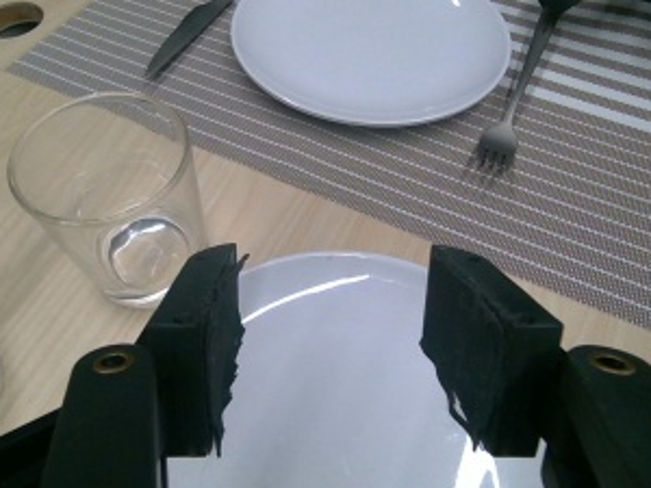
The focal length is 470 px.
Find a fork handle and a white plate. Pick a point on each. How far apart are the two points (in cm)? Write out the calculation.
Fork handle: pixel (539, 40), depth ~ 34.9 cm
White plate: pixel (369, 61), depth ~ 34.4 cm
Gap across the image ~ 12.9 cm
Depth gap = 34.9 - 34.4 = 0.5 cm
Total distance = sqrt(gap across the image**2 + depth gap**2) = sqrt(12.9**2 + 0.5**2) = 12.9 cm
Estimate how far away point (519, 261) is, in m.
0.264
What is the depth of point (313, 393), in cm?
22.2
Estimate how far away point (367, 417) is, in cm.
21.6
